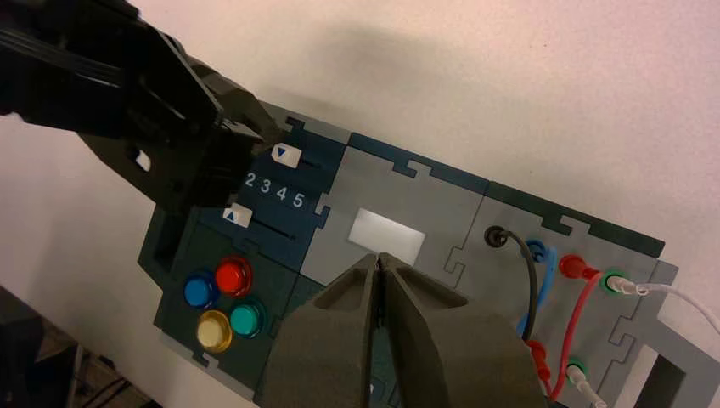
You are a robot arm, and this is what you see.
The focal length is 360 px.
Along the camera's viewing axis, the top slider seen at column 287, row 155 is 26.8 centimetres out.
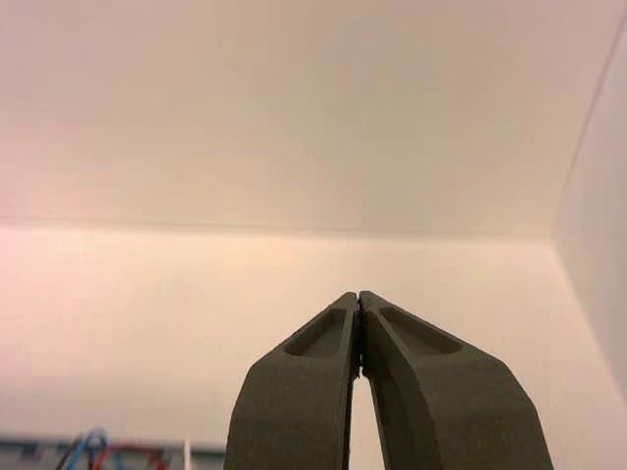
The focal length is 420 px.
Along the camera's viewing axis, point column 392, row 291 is 53.6 centimetres out.
